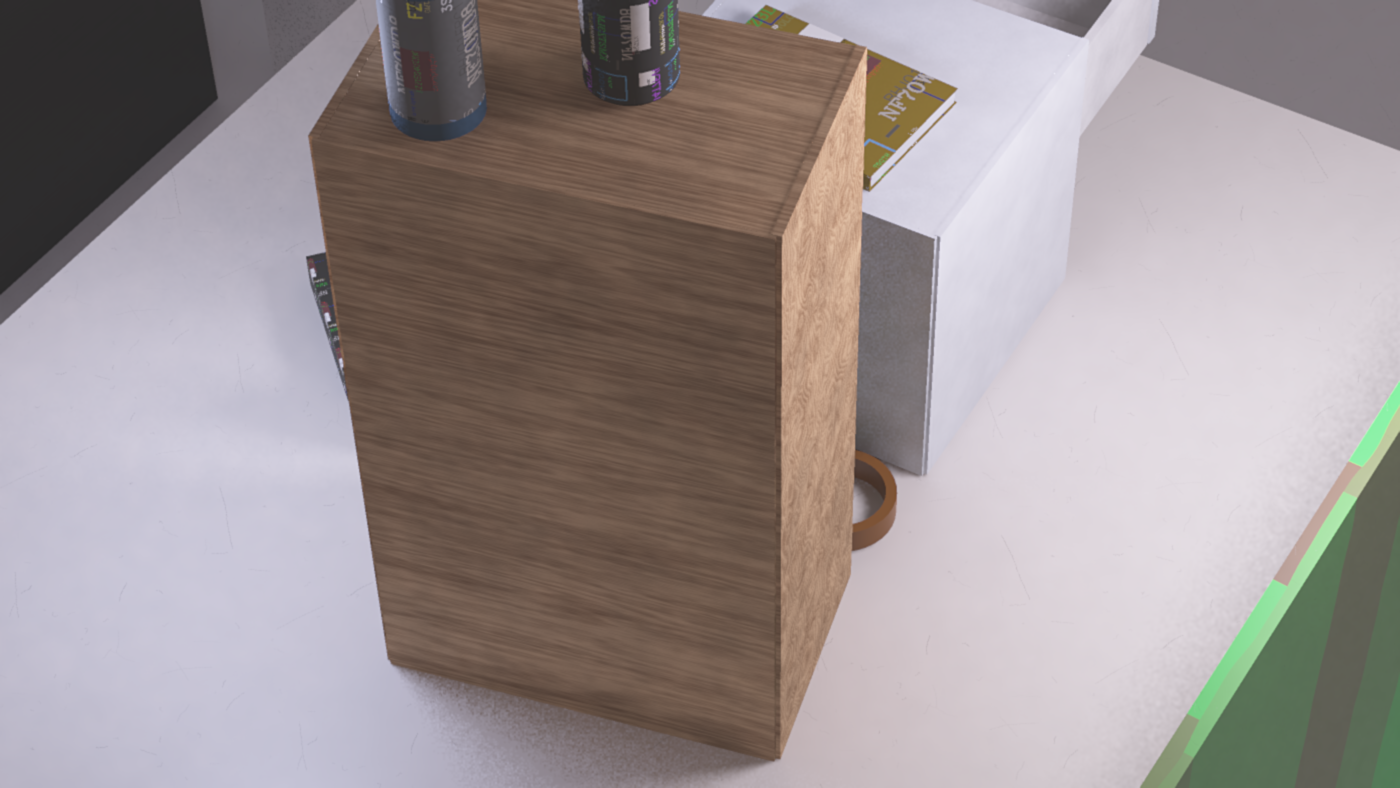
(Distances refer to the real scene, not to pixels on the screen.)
distance from the spot at pixel (535,321) to the spot at pixel (864,399) is roughly 0.52 metres
distance from the spot at pixel (1002,276) to the spot at pixel (439,175) is roughly 0.69 metres
distance from the spot at pixel (934,784) to the spot at pixel (315,216) is roughly 0.85 metres
